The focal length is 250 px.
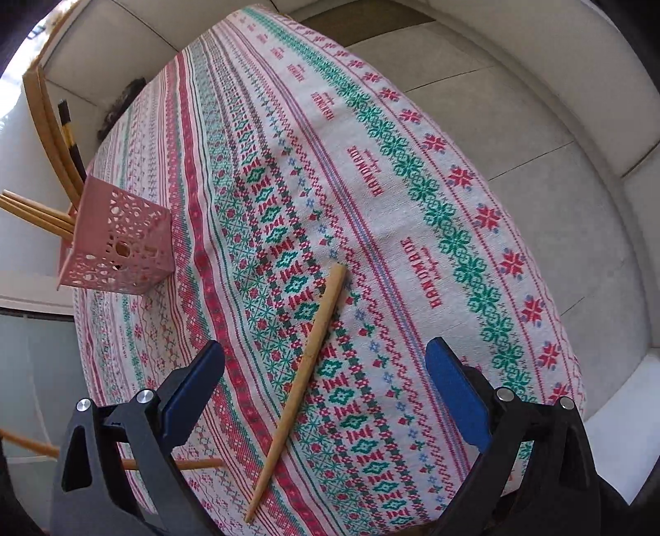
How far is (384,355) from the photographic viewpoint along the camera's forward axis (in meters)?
0.129

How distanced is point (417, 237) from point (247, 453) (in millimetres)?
188

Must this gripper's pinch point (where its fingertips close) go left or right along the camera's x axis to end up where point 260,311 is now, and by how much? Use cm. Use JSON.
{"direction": "left", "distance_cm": 4.2}

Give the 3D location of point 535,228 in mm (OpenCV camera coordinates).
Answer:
(395, -83, 352)

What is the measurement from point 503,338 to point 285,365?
0.411 feet

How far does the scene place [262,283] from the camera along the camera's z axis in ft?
0.526

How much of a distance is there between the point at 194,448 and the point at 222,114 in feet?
1.059

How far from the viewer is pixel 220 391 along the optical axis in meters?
0.161

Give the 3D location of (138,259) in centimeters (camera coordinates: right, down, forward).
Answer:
(-14.6, -1.0, 15.9)

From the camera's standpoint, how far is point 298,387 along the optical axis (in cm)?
13.6

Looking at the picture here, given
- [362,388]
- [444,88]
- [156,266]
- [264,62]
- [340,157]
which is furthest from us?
[444,88]

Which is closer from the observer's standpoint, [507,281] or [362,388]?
[507,281]

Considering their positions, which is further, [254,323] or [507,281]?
[254,323]

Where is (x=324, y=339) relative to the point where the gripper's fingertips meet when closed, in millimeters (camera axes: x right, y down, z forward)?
(-2, 1, 12)

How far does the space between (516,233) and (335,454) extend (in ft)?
0.549

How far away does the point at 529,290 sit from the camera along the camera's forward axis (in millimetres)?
102

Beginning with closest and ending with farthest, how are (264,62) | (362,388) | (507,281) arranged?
(507,281) < (362,388) < (264,62)

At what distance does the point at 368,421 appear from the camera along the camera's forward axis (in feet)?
0.409

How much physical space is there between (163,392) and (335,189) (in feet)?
0.452

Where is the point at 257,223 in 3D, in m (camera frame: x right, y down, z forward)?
(-0.046, -0.034, 0.168)

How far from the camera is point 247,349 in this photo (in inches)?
6.17

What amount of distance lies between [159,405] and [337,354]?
96 mm

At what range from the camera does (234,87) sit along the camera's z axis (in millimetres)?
213

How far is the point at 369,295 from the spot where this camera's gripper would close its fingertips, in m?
0.034

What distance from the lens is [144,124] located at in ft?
0.921

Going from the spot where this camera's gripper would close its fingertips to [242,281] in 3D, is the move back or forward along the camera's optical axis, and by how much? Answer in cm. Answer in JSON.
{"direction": "forward", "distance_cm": 3.5}

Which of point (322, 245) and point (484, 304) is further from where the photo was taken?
point (322, 245)
